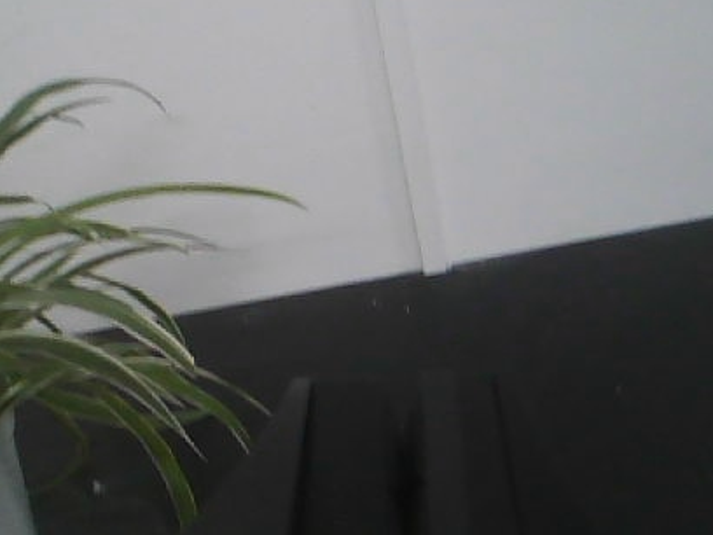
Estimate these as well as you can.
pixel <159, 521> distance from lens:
60.3 centimetres
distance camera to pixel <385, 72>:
81.7 centimetres
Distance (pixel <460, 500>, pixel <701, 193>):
86.8 centimetres
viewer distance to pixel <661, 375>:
64.8 centimetres
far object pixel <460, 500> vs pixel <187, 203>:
pixel <187, 203>
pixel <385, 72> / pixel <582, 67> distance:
19.2 centimetres
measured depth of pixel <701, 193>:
87.9 centimetres
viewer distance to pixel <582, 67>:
82.0 centimetres
